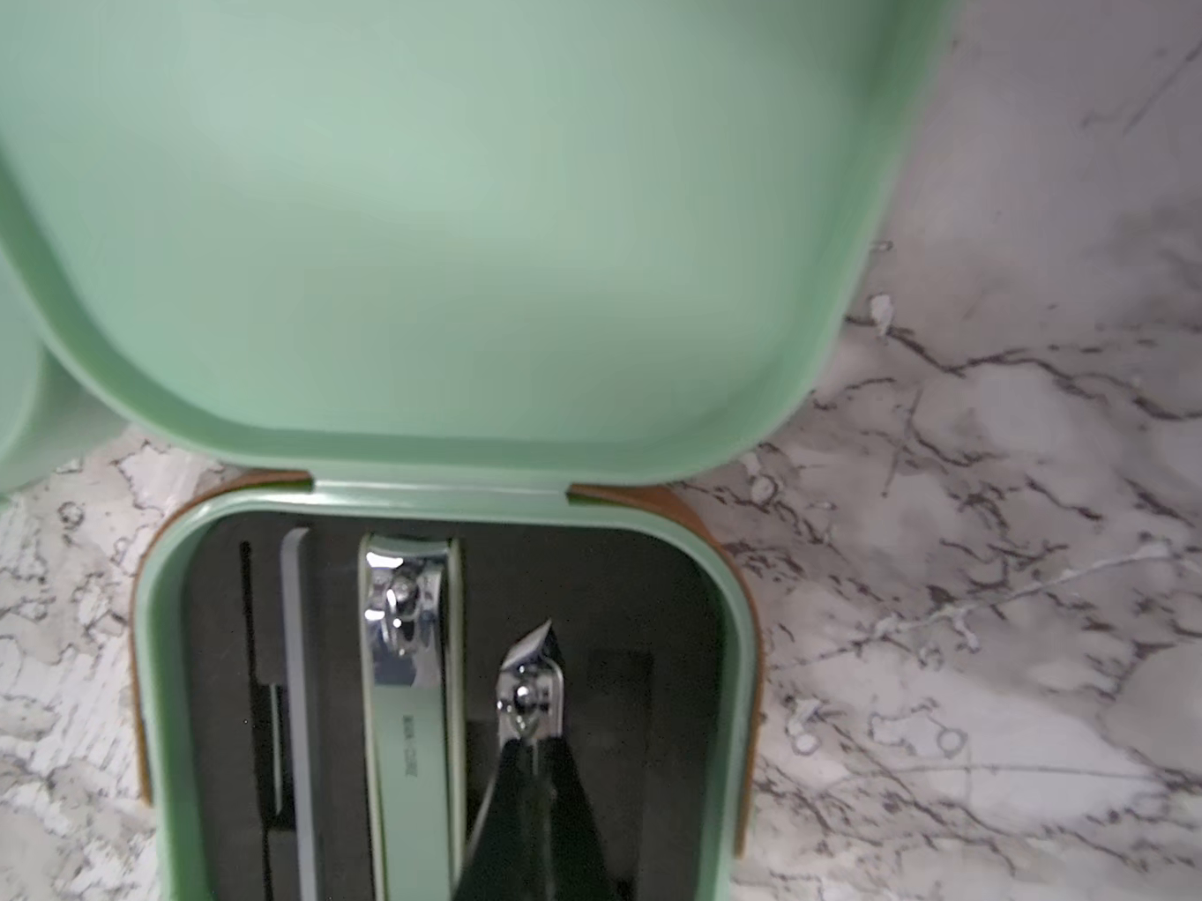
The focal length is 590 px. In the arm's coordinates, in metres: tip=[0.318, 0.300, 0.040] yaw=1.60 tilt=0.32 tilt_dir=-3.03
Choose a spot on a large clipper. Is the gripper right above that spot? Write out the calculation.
Large clipper: pixel (414, 734)
Where the gripper would land: (544, 728)
Gap right in the picture ≈ -0.024 m
Gap up in the picture ≈ -0.002 m
Picture right, in the arm's axes = (cos(yaw), sin(yaw)) = (cos(1.60), sin(1.60)) = (-0.029, 1.000)
Picture up, in the arm's axes = (-sin(yaw), cos(yaw)) = (-1.000, -0.029)
Move = gap right * picture right + gap up * picture up = -0.024 * (-0.029, 1.000) + (-0.002) * (-1.000, -0.029) = (0.003, -0.024) m
Goal = tip + move = (0.318, 0.300) + (0.003, -0.024) = (0.321, 0.276) m
Length of the move = sqrt(0.003^2 + (-0.024)^2) = 0.024 m
Lined up (within 0.02 m)? 0.024 >= 0.02, so no
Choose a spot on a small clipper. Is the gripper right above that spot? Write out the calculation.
Small clipper: pixel (526, 679)
Where the gripper would land: (544, 728)
Gap right in the picture ≈ -0.003 m
Gap up in the picture ≈ 0.009 m
Picture right, in the arm's axes = (cos(yaw), sin(yaw)) = (cos(1.60), sin(1.60)) = (-0.029, 1.000)
Picture up, in the arm's axes = (-sin(yaw), cos(yaw)) = (-1.000, -0.029)
Move = gap right * picture right + gap up * picture up = -0.003 * (-0.029, 1.000) + 0.009 * (-1.000, -0.029) = (-0.009, -0.003) m
Goal = tip + move = (0.318, 0.300) + (-0.009, -0.003) = (0.309, 0.297) m
Length of the move = sqrt((-0.009)^2 + (-0.003)^2) = 0.009 m
Lined up (within 0.02 m)? 0.009 < 0.02, so yes
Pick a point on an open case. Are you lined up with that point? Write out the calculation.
Open case: pixel (161, 705)
Where the gripper would land: (544, 728)
Gap right in the picture ≈ -0.070 m
Gap up in the picture ≈ 0.004 m
Picture right, in the arm's axes = (cos(yaw), sin(yaw)) = (cos(1.60), sin(1.60)) = (-0.029, 1.000)
Picture up, in the arm's axes = (-sin(yaw), cos(yaw)) = (-1.000, -0.029)
Move = gap right * picture right + gap up * picture up = -0.070 * (-0.029, 1.000) + 0.004 * (-1.000, -0.029) = (-0.002, -0.070) m
Goal = tip + move = (0.318, 0.300) + (-0.002, -0.070) = (0.316, 0.230) m
Length of the move = sqrt((-0.002)^2 + (-0.070)^2) = 0.070 m
Lined up (within 0.02 m)? 0.070 >= 0.02, so no
